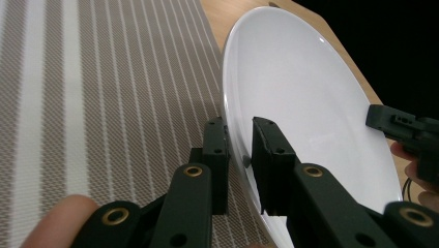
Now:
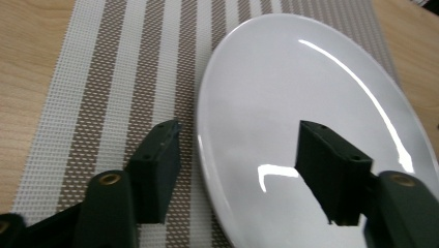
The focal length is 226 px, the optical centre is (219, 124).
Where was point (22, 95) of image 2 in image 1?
out of view
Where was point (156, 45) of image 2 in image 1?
out of view
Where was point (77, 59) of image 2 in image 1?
out of view
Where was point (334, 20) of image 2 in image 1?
out of view
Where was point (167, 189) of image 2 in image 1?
on the gripper
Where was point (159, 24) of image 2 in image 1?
out of view
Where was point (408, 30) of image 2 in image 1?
out of view
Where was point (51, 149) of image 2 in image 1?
out of view
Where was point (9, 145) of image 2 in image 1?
out of view
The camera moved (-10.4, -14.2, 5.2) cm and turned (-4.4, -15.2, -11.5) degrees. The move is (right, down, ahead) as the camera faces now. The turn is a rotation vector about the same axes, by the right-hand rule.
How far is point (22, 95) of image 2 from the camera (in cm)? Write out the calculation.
In image 1: out of view, so can't triangulate
Depth ≈ 10.0 cm
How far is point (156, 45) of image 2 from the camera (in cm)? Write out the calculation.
In image 1: out of view, so can't triangulate
Depth ≈ 13.6 cm
